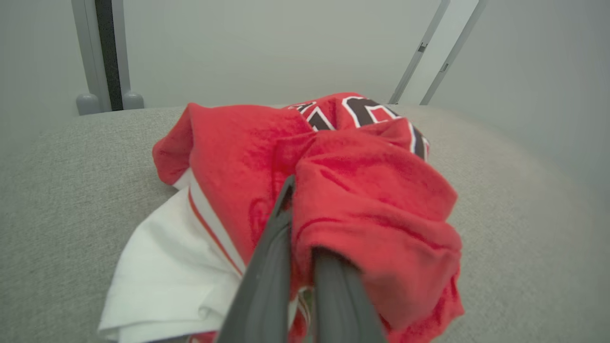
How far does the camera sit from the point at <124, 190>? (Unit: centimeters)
17.2 cm
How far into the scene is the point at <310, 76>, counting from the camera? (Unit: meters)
0.775 m
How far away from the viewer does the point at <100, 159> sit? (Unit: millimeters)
194 mm
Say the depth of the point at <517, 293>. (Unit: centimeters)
18.8 cm
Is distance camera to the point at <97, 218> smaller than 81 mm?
No
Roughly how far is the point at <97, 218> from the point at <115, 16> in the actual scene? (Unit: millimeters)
452 mm
